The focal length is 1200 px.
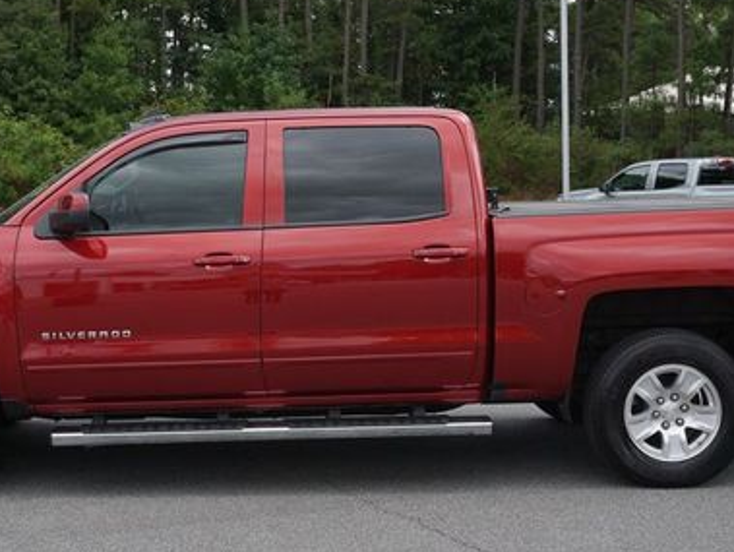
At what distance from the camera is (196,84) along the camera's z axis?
156ft

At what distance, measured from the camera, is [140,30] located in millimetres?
50734

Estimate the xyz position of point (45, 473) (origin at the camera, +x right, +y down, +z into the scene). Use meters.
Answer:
(-1.80, 1.11, 6.64)

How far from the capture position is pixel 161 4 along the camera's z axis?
175 ft

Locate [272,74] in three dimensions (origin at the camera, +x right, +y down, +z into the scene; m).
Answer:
(-3.32, -7.04, 41.86)

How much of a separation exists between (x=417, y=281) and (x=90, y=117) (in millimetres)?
39222

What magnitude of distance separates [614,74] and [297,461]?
56.5m

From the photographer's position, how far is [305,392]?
621cm

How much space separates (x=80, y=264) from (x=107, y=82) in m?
39.4

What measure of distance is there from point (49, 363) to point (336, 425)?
4.90ft

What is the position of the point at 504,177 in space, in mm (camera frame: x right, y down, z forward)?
(4780, -3440, 42103)

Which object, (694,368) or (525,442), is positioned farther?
(525,442)

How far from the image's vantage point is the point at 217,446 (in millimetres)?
7378

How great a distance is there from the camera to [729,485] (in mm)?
6390

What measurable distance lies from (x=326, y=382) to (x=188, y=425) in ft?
2.43

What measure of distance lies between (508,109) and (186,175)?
38.0 meters

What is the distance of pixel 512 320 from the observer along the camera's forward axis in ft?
20.4

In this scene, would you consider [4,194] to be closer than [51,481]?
No

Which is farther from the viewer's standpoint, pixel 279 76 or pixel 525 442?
pixel 279 76

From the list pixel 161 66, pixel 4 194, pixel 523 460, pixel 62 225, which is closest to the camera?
pixel 62 225

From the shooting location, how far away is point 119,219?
6181 millimetres

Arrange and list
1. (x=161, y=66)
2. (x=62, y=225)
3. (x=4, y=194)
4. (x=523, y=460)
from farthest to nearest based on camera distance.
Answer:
(x=161, y=66) → (x=4, y=194) → (x=523, y=460) → (x=62, y=225)

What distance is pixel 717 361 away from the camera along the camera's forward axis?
6235mm
